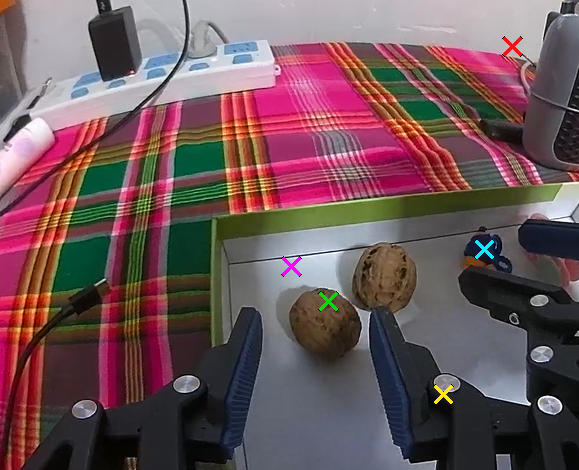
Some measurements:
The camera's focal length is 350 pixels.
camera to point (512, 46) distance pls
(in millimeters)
462 millimeters

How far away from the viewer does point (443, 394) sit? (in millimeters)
70 millimeters

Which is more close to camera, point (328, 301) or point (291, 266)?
point (328, 301)

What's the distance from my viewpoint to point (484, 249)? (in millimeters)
155 millimeters

